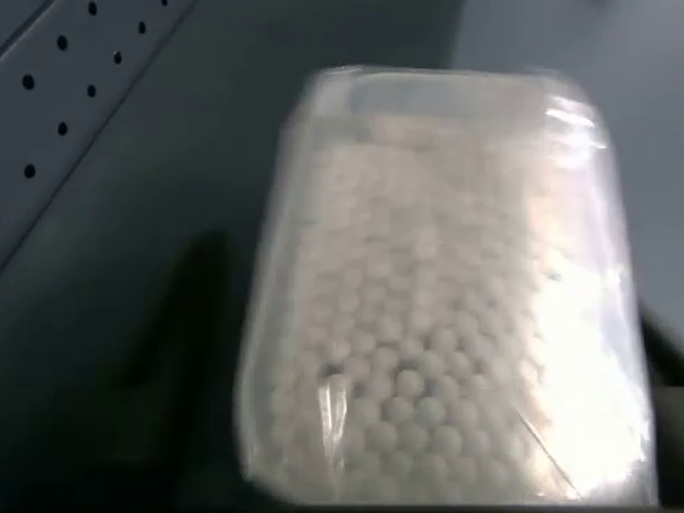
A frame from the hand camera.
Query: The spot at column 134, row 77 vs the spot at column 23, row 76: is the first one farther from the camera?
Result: yes
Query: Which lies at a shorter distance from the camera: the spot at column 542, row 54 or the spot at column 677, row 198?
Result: the spot at column 677, row 198
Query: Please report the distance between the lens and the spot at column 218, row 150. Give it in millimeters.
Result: 208 mm
